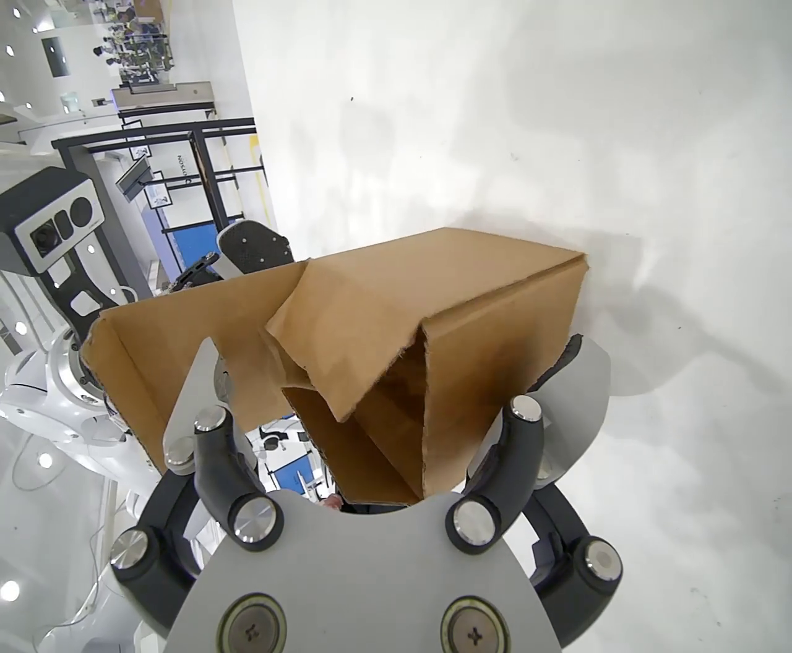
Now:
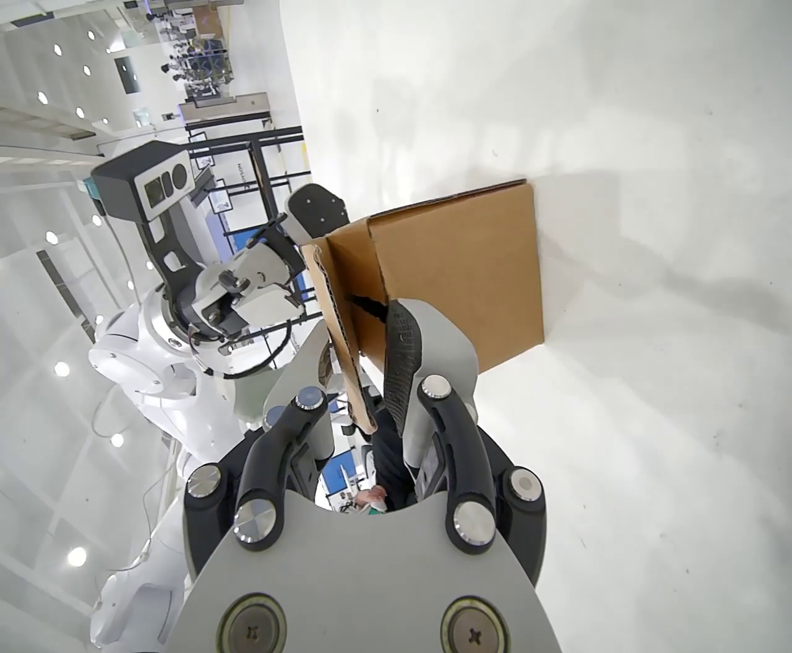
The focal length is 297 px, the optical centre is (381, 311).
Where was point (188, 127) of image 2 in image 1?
[122, 114]
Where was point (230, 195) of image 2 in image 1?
[169, 189]
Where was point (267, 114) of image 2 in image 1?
[211, 104]
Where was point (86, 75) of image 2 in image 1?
[9, 55]
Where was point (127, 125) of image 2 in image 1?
[53, 110]
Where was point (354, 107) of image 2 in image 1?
[321, 94]
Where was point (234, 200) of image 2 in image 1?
[174, 194]
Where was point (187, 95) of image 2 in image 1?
[122, 80]
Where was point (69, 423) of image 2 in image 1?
out of view
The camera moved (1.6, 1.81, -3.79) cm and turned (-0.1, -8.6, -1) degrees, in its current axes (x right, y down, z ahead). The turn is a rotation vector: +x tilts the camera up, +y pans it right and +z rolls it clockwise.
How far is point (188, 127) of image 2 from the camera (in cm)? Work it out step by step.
In image 1: (122, 114)
Lens distortion: too large to triangulate
Depth by eye ≈ 330.6 cm
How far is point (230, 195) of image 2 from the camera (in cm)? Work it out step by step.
In image 1: (169, 189)
Lens distortion: small
With the camera's turn undone = (169, 189) rotated by (0.1, 8.6, 1) degrees = (232, 196)
Shift in x = 232 - 230 = 2 px, too small to triangulate
Depth by eye ≈ 362.5 cm
